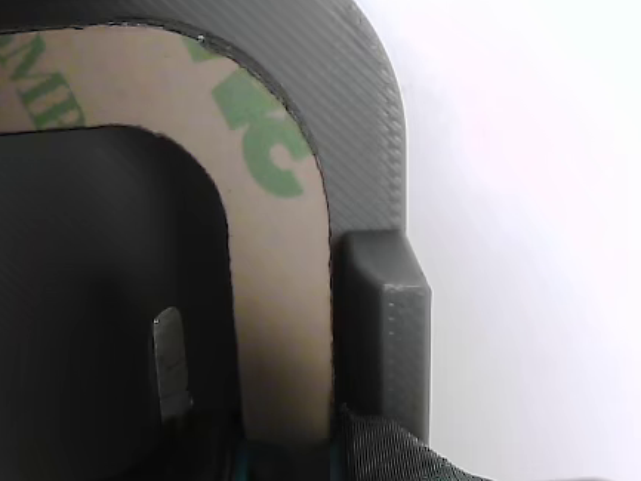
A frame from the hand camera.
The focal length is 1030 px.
> quick q: the surface at (x=320, y=54) under 23 centimetres from the cam?
Yep.
> What's the distance from my viewpoint to the surface at (x=487, y=120)?
I'd say 19.4 centimetres.
> does the camera sit more than 16 centimetres from the surface at (x=621, y=188)
Yep.
> camera to the surface at (x=462, y=422) distance pls
It's 21.3 centimetres away.
> The surface at (x=626, y=17) is how far from the camera?
Around 18.9 centimetres.
> What's the camera's distance to the surface at (x=579, y=397)?
It's about 21.3 centimetres away.
> If you measured straight from the surface at (x=621, y=188) to the surface at (x=579, y=397) with a ruler, what would you get?
About 4.7 centimetres, straight-line.
> Can you tell how far the surface at (x=548, y=70) is from the camera?
Maybe 19.1 centimetres.
